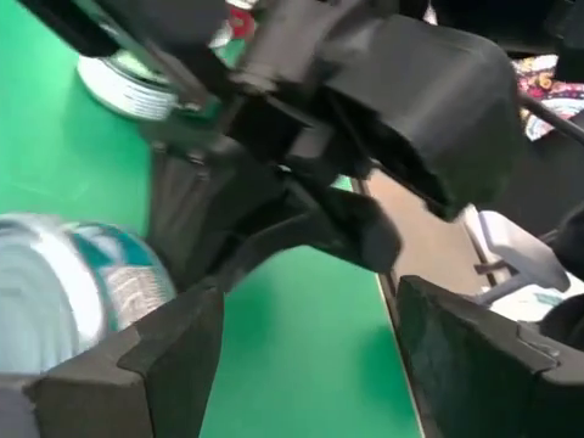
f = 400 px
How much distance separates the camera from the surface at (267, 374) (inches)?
8.2 inches
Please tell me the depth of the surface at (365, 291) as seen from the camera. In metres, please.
0.284 metres
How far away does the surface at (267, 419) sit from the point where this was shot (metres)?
0.194 metres
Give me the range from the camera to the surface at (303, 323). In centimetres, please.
23.9 centimetres
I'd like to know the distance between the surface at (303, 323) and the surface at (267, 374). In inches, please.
1.7 inches
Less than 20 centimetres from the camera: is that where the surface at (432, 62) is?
yes
